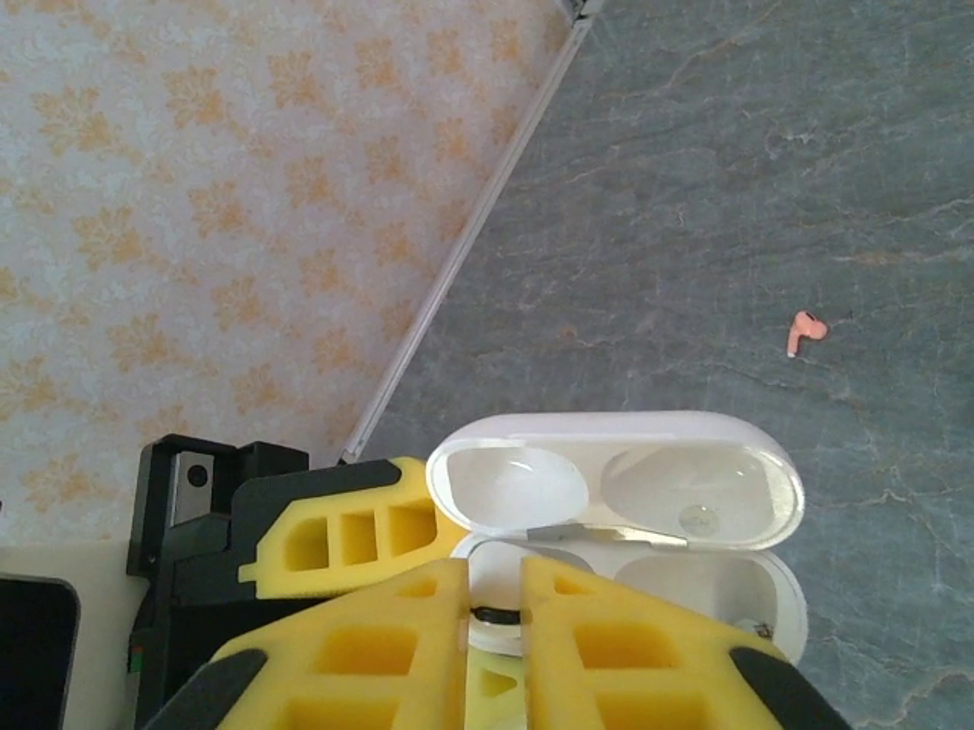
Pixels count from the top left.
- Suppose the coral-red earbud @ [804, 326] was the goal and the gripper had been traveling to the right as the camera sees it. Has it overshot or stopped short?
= stopped short
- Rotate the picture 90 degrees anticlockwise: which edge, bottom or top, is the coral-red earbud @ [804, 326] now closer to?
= top
